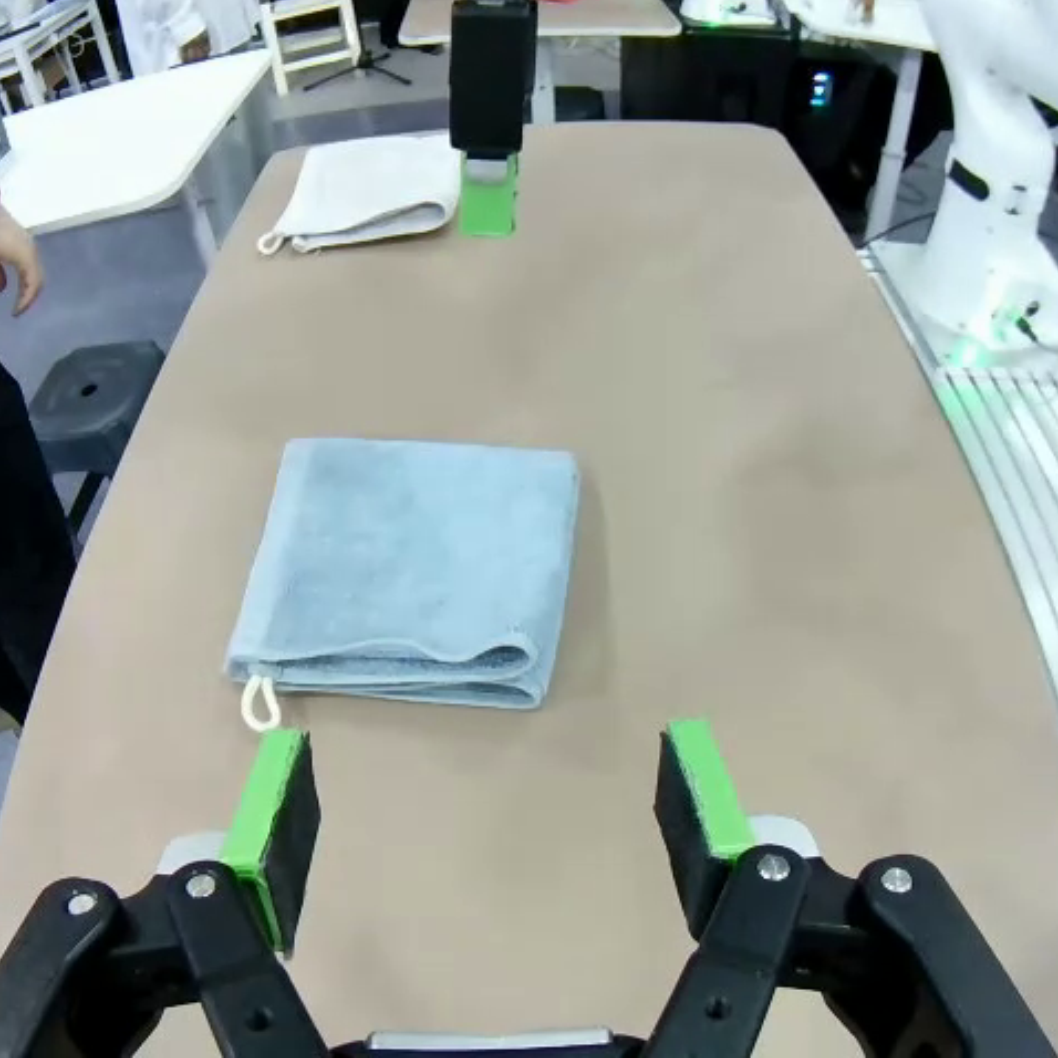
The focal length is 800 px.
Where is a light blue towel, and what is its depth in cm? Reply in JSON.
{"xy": [408, 581], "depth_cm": 45.2}
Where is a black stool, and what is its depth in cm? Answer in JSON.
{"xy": [87, 403], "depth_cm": 134.0}
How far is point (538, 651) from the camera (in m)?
0.409
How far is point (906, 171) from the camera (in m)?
2.398
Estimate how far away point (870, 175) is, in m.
2.018
